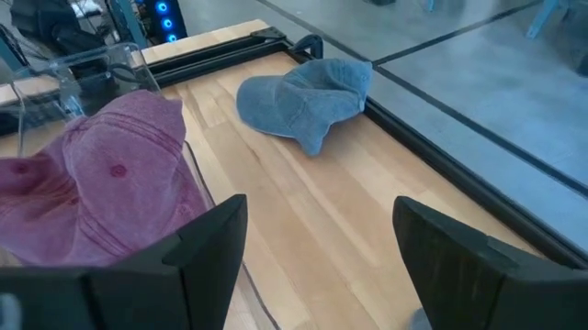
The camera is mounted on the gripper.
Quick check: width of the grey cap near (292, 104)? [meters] 0.190 m.
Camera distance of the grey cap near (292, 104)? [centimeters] 41.1 cm.
